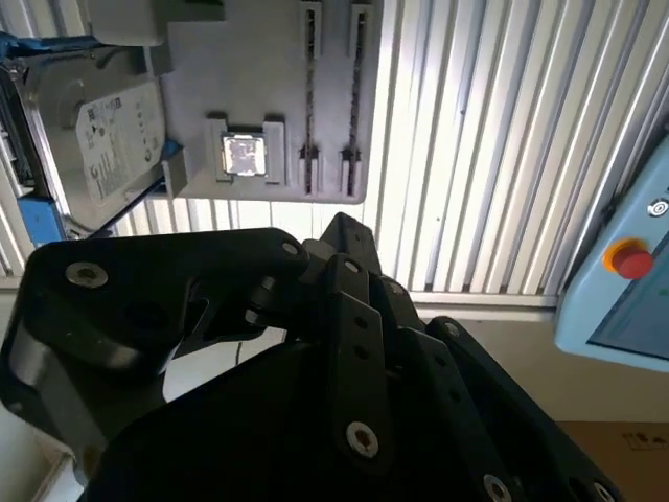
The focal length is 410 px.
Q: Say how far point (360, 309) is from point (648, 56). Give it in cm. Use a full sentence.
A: Point (648, 56) lies at a distance from point (360, 309) of about 36.6 centimetres.
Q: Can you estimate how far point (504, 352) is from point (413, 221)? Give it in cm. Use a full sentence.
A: The 3D distance between point (413, 221) and point (504, 352) comes to 21.2 centimetres.
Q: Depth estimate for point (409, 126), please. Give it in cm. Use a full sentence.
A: The distance from the camera to point (409, 126) comes out to 34.8 centimetres.
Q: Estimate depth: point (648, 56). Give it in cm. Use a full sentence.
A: Judging by eye, point (648, 56) is 31.9 centimetres from the camera.
